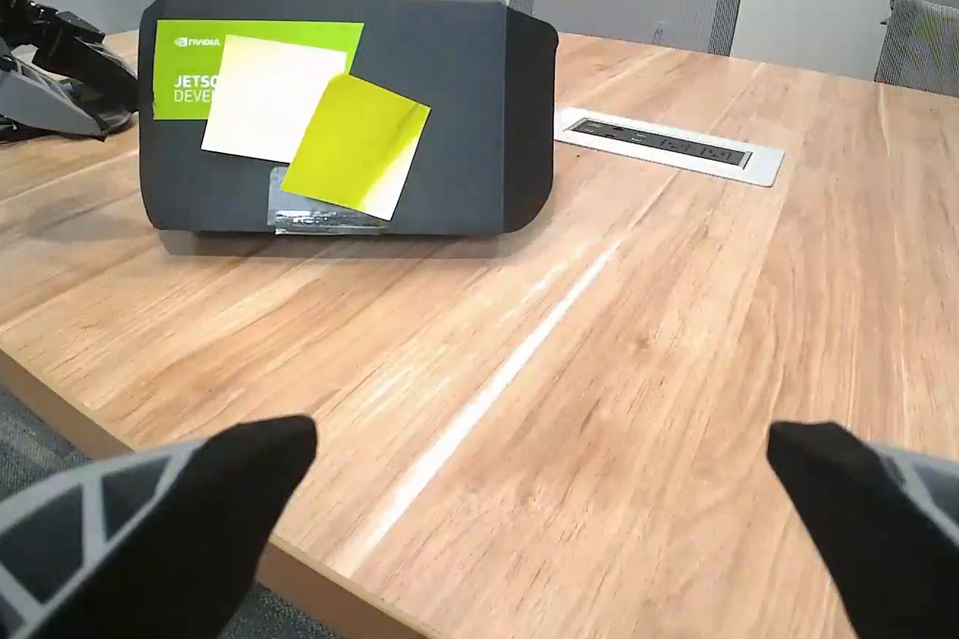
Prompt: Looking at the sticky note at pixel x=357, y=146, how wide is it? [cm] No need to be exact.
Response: 7 cm

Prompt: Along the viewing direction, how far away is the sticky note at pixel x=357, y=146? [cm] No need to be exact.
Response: 45 cm

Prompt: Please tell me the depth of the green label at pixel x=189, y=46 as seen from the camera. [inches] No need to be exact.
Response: 17 in

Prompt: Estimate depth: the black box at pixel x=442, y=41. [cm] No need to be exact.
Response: 45 cm

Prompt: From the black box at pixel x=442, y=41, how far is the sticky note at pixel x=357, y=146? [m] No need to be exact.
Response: 0.09 m

